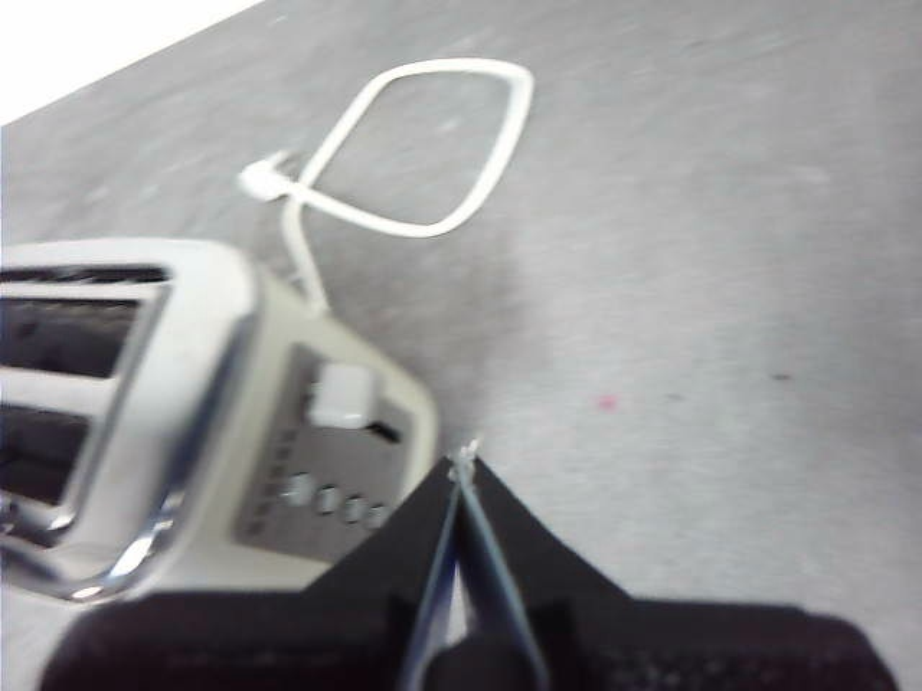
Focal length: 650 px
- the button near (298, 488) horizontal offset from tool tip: Left: 0.072 m.
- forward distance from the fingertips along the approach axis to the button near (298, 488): 0.115 m.
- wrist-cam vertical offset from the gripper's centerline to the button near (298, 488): Down: 0.082 m.
